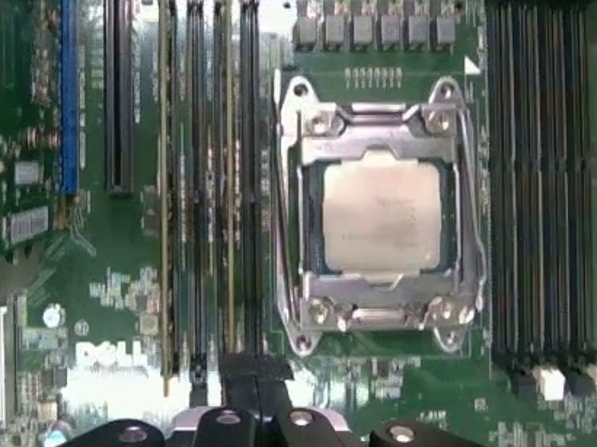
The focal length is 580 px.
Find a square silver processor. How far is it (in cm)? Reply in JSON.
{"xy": [379, 251], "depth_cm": 21.0}
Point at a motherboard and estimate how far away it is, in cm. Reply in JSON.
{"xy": [120, 114], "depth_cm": 21.3}
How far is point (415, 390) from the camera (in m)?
0.216
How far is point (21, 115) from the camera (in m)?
0.162
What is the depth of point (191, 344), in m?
0.212
